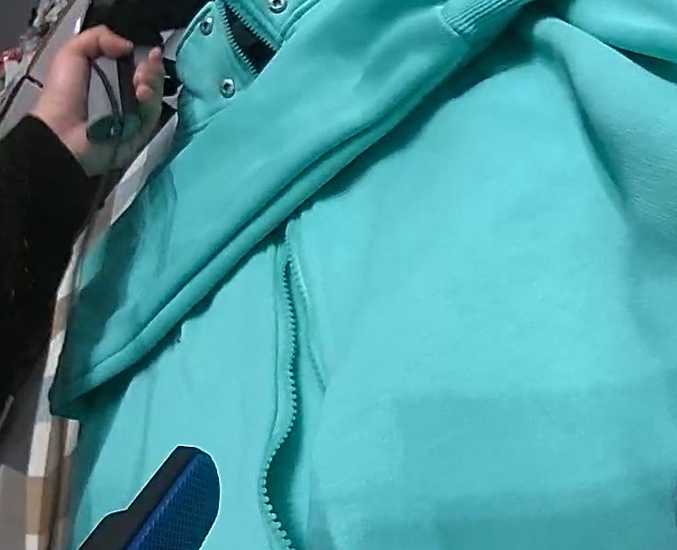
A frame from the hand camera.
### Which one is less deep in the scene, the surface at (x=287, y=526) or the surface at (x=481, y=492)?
The surface at (x=481, y=492)

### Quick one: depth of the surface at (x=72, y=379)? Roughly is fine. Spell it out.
Three hundred seventy-four millimetres

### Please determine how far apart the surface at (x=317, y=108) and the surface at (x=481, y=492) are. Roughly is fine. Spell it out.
Two hundred six millimetres

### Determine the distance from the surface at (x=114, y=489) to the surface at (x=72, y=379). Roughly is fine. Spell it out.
One hundred five millimetres

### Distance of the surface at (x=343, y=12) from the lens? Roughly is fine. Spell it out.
Two hundred sixty-eight millimetres

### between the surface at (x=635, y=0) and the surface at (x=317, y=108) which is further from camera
The surface at (x=317, y=108)

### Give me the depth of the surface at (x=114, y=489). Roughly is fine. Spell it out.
Three hundred five millimetres

